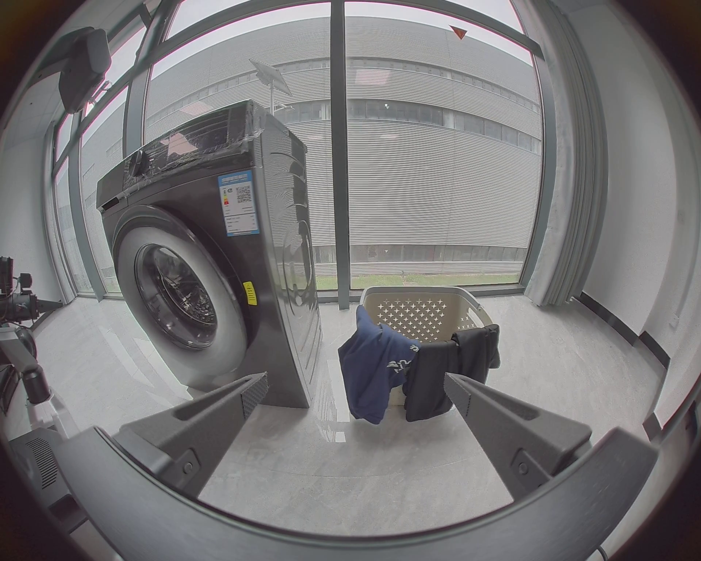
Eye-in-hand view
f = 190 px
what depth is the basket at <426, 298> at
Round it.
About 26 inches.
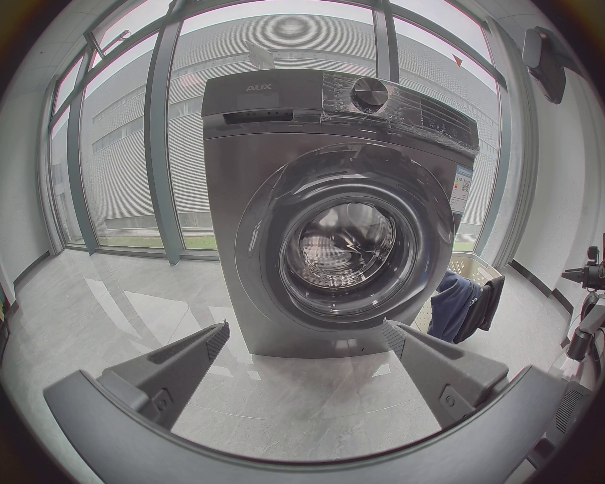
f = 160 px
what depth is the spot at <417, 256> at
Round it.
About 13 inches.
